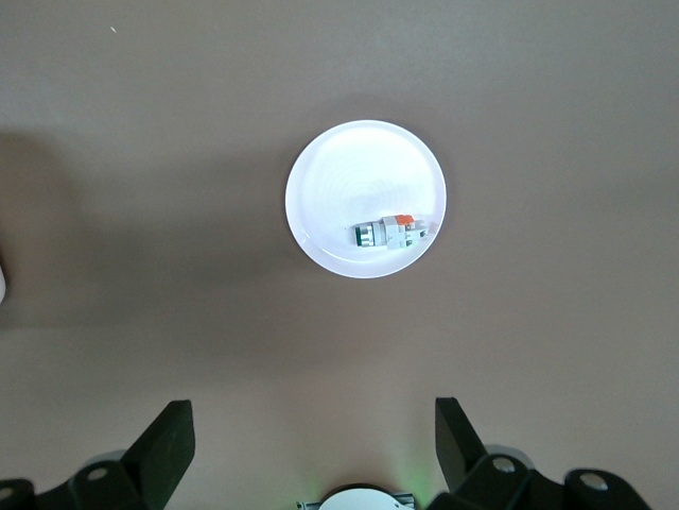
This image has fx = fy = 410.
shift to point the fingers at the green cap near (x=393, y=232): Right by 7 cm and up by 5 cm
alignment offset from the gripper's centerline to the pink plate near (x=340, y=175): Right by 1 cm and up by 12 cm
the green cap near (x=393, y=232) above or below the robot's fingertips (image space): Above
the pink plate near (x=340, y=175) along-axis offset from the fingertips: 32 cm
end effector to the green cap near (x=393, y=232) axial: 31 cm
